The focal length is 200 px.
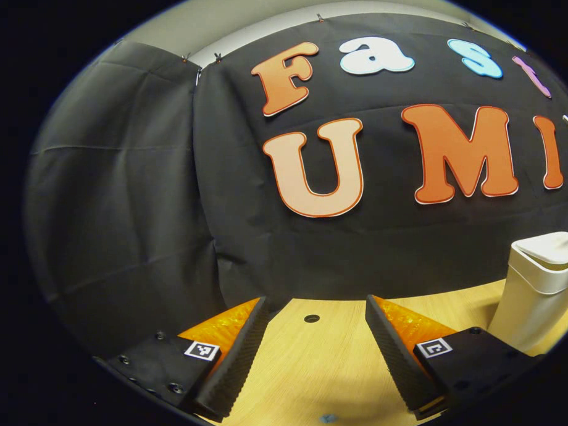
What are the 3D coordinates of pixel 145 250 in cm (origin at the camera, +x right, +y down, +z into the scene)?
(-38.9, 11.4, 43.9)

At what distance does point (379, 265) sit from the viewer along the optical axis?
1.591 ft

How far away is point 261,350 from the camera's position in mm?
380

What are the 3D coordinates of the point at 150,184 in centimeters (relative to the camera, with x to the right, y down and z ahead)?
(-38.5, -9.1, 46.8)

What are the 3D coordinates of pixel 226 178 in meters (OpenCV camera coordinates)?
(-0.173, -0.114, 0.560)

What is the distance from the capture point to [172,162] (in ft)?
1.71

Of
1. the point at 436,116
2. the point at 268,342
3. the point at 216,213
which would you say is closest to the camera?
the point at 436,116

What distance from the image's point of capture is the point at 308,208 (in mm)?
499

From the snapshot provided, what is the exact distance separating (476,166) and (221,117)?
69.7 cm

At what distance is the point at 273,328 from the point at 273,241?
30.1cm

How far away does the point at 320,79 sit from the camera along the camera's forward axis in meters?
0.34

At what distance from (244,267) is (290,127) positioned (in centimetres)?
49.1

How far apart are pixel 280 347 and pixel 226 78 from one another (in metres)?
0.86

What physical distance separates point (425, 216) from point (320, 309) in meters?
0.44

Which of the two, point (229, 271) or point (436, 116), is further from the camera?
point (229, 271)

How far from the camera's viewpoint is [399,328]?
0.256 feet

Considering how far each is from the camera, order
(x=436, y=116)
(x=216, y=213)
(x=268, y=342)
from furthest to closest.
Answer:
1. (x=216, y=213)
2. (x=268, y=342)
3. (x=436, y=116)

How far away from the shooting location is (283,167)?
18.78 inches

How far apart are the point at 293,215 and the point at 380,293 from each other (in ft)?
1.25

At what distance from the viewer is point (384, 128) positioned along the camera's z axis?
0.35 metres

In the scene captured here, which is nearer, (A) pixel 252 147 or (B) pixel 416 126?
(B) pixel 416 126

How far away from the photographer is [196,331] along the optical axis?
8.6 centimetres

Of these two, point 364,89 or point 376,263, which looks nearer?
point 364,89
